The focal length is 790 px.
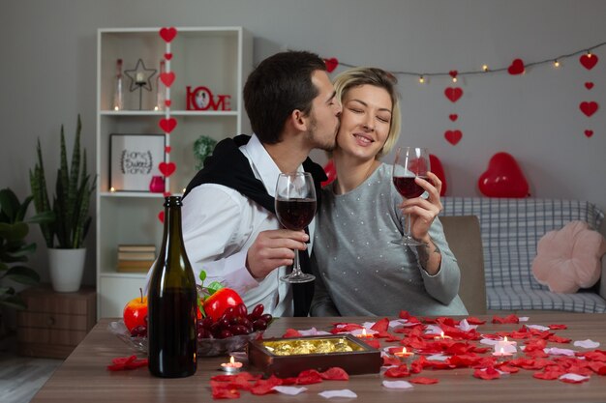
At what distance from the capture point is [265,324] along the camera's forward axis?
4.96 ft

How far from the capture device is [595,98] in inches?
191

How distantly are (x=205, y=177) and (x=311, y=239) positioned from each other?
38 centimetres

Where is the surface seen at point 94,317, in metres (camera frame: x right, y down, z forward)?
(-1.25, 0.70, 4.72)

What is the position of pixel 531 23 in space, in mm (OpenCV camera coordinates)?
(1426, -1109, 4895)

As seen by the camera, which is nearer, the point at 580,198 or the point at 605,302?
the point at 605,302

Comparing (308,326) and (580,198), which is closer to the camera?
(308,326)

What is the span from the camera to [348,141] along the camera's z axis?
7.86ft

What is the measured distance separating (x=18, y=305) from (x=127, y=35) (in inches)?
70.5

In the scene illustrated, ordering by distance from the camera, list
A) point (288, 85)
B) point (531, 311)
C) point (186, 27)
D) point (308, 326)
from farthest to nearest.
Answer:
point (186, 27)
point (531, 311)
point (288, 85)
point (308, 326)

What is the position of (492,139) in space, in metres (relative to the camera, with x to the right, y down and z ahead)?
(1.19, -0.39, 4.93)

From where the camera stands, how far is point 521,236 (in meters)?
4.57

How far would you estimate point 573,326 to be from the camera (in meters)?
1.80

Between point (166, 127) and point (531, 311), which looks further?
point (166, 127)

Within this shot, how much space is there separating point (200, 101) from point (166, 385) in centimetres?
370

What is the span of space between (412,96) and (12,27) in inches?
104

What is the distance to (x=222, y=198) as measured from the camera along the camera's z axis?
2.17 m

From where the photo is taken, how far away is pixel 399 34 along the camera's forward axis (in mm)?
4965

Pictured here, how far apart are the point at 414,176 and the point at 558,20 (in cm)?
343

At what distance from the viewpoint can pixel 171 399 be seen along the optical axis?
3.98 ft

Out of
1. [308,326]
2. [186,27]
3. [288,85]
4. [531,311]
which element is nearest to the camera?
[308,326]

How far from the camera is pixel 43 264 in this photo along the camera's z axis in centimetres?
516

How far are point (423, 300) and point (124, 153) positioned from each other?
3086 millimetres
